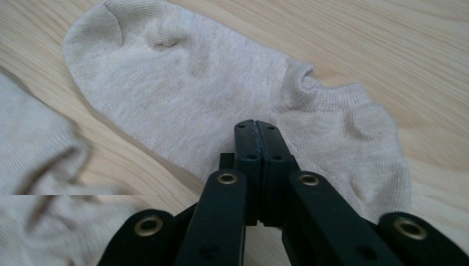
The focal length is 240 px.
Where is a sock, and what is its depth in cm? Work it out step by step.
Pixel: (172, 74)
Endpoints: (66, 36), (408, 189)
Apparent size = sqrt((408 - 66)**2 + (189 - 36)**2) = 375 px
Actual size ~ 15.5 cm
Depth = focal length * actual size / apparent size = 240 * 15.5 / 375 = 9.9 cm
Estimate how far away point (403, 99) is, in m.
0.13
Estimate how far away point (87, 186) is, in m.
0.10
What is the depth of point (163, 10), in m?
0.12
